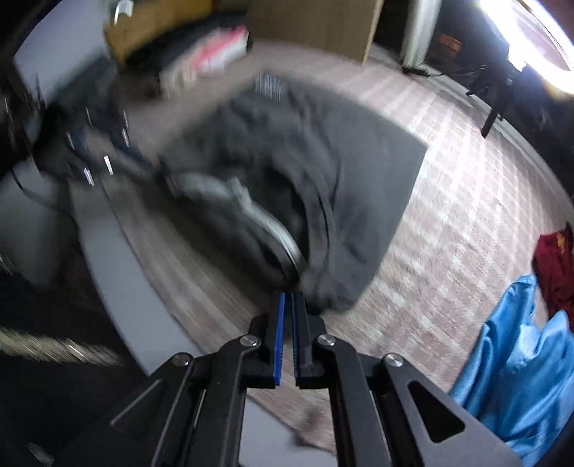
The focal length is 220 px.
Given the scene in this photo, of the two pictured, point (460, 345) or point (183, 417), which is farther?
point (460, 345)

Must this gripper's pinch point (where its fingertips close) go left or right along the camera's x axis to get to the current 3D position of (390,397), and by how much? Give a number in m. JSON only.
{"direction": "right", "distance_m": 0.031}

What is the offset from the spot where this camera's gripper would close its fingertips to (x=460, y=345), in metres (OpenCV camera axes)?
(0.176, 0.071, 0.023)

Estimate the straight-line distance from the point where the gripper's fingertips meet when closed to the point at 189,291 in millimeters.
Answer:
136

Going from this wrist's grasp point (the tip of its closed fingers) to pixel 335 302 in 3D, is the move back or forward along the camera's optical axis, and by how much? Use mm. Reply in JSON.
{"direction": "forward", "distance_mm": 59}

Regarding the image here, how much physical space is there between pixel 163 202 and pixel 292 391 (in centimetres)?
28.0

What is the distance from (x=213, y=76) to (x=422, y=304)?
56.8cm

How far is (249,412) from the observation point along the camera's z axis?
0.15 m

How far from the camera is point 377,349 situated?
0.550 feet

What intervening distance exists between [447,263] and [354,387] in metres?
0.21

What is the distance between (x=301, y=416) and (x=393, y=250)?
0.609 feet

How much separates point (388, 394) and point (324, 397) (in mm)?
135

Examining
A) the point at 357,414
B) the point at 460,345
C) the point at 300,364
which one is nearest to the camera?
the point at 357,414

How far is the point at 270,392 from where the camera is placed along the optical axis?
16.1 cm

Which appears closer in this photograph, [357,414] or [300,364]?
[357,414]

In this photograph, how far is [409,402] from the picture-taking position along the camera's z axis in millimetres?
43

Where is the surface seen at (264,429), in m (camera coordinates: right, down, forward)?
(-0.021, 0.171, 0.145)

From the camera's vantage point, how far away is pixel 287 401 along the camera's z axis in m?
0.16

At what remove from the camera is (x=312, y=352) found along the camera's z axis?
74 mm

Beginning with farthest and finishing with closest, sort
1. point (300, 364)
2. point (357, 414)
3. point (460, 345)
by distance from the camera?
1. point (460, 345)
2. point (300, 364)
3. point (357, 414)

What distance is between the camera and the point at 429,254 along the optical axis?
0.665ft

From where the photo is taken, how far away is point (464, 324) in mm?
161

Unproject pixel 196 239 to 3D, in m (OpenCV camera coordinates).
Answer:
(-0.104, -0.001, 0.239)

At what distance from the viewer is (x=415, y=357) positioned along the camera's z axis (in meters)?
0.16

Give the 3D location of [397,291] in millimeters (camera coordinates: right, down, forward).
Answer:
(108, 49, 192)

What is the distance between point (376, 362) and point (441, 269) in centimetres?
18.3
